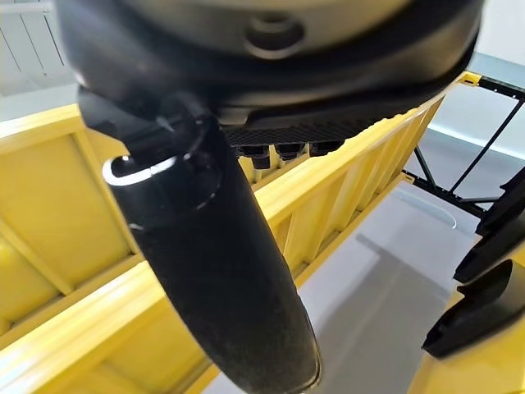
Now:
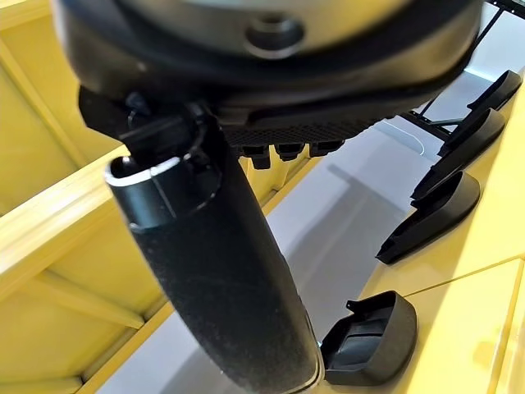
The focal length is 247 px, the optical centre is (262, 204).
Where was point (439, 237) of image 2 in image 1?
[495, 332]
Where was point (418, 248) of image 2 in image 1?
[472, 342]
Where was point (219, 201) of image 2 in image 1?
on the gripper
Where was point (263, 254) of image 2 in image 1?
on the gripper
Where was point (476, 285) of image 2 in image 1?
out of view
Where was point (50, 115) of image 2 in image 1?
hidden
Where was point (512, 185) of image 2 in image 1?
out of view
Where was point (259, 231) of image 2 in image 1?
on the gripper
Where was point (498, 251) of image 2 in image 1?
out of view
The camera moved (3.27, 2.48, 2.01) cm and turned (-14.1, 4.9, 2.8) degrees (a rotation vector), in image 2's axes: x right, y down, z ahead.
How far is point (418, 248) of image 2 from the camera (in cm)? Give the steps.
In image 1: (472, 342)
Lens distortion: small
With the camera's turn undone = (472, 342) rotated by (14.1, -4.9, -2.8) degrees = (426, 257)
Shift in y = 257 - 248 = 9 px, too small to triangulate
Depth ≈ 48.3 cm
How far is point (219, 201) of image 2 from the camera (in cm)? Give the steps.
In image 1: it moves with the camera, so can't triangulate
Depth ≈ 5.4 cm
